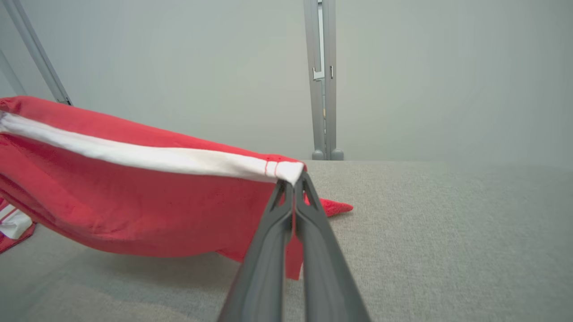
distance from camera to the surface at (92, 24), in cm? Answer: It's 69.6 cm away.
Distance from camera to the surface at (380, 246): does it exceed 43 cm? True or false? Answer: false
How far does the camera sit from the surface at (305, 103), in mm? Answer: Around 687 mm.
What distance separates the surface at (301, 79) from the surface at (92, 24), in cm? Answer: About 71.5 cm apart.
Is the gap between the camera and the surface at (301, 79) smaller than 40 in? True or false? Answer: true
